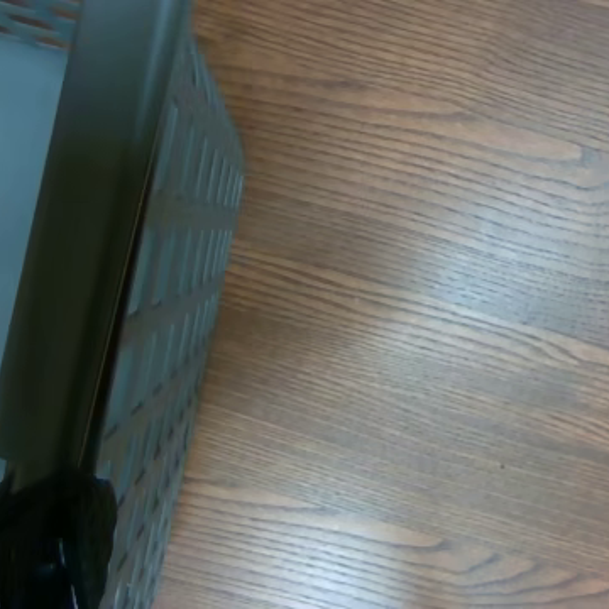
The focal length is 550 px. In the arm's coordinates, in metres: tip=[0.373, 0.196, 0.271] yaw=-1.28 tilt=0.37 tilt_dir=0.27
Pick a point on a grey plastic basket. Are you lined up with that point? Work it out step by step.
Grey plastic basket: pixel (9, 104)
Where the gripper would land: (358, 319)
Error right in the picture ≈ -0.224 m
Error up in the picture ≈ 0.138 m
Picture right, in the arm's axes = (cos(yaw), sin(yaw)) = (cos(-1.28), sin(-1.28)) = (0.287, -0.958)
Picture up, in the arm's axes = (-sin(yaw), cos(yaw)) = (0.958, 0.287)
Move = error right · picture right + error up · picture up = -0.224 · (0.287, -0.958) + 0.138 · (0.958, 0.287) = (0.068, 0.254) m
New position = tip + move = (0.373, 0.196) + (0.068, 0.254) = (0.441, 0.450) m
Distance to move = √(0.068² + 0.254²) = 0.263 m
Lined up (within 0.02 m)? 0.263 ≥ 0.02, so no
